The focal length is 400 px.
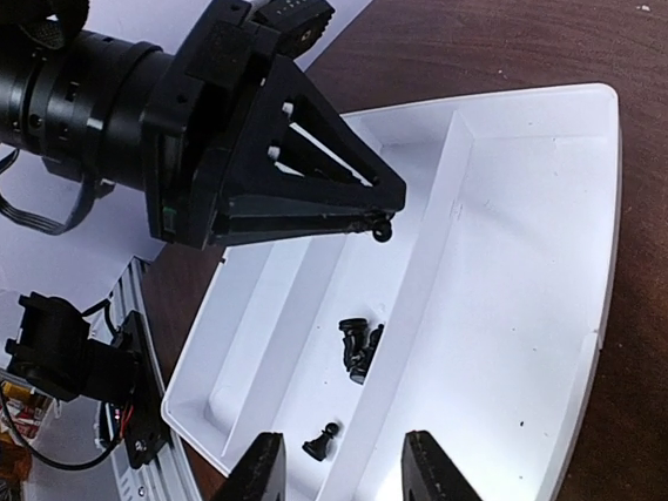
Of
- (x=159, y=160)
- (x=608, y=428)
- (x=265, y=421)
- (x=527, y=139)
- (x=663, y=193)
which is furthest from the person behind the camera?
(x=265, y=421)

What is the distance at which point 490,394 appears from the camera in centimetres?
18.1

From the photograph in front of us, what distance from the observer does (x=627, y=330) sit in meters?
0.153

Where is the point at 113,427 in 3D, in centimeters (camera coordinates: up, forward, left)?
(-21.1, 39.1, 26.1)

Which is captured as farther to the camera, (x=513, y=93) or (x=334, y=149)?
(x=513, y=93)

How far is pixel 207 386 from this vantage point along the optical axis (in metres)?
0.303

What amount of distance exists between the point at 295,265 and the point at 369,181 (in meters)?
0.163

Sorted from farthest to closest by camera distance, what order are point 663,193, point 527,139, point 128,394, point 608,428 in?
point 128,394 > point 527,139 > point 663,193 > point 608,428

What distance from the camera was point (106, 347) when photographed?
35.9cm

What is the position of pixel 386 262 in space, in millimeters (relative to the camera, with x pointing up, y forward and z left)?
(-8, 260, -35)

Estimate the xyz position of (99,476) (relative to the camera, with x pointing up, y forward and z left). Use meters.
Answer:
(-0.271, 0.365, 0.279)

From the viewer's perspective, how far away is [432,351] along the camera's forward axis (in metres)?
0.211

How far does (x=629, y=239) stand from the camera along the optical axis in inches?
6.64

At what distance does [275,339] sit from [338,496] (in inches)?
4.23

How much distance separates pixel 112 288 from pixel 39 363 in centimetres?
30.3

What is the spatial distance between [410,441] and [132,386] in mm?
373

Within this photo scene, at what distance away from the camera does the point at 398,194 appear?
0.535 ft

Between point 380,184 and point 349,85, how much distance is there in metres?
0.279

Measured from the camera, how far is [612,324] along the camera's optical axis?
0.159m

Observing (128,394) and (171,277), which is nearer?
(128,394)

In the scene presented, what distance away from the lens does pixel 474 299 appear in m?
0.209

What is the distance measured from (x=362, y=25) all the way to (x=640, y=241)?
1.374 feet

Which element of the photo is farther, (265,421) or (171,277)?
(171,277)
